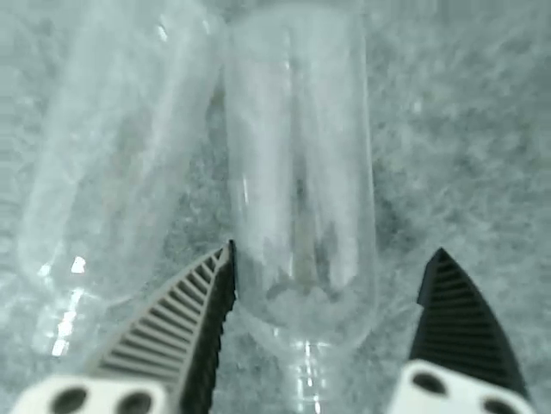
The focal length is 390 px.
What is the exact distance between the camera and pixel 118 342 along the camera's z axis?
8.7 centimetres

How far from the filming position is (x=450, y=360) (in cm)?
8.1

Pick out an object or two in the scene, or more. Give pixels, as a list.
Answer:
- clear bottle [297,172]

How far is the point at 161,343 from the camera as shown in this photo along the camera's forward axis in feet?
0.29

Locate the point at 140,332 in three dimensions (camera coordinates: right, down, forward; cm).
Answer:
(-2.9, 3.0, 9.0)

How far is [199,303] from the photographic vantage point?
101 millimetres

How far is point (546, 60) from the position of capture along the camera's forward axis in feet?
0.46

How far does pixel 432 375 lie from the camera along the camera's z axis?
0.08 metres

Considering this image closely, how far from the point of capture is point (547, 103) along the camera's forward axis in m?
0.14

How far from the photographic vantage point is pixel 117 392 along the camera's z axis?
72 millimetres
